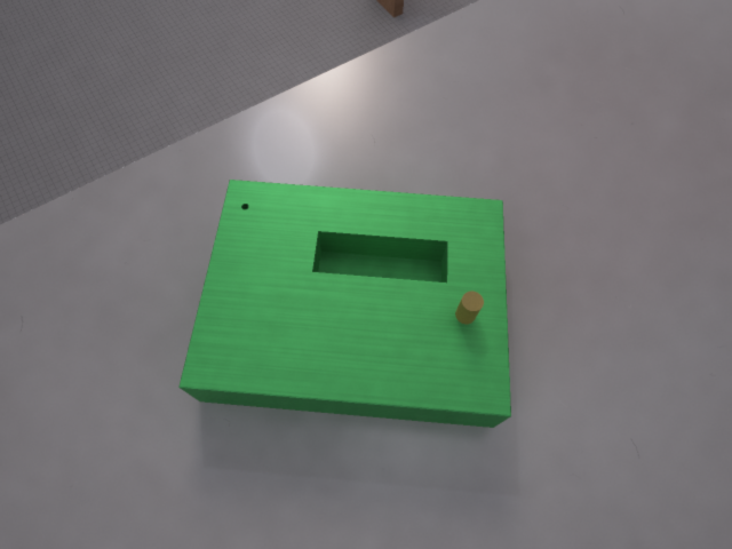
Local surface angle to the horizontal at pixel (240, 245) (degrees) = 0
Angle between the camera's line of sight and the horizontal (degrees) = 65
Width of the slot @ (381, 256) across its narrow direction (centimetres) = 2.4
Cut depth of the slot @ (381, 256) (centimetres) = 2.3
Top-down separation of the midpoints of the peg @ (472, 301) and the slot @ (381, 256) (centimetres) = 5.2
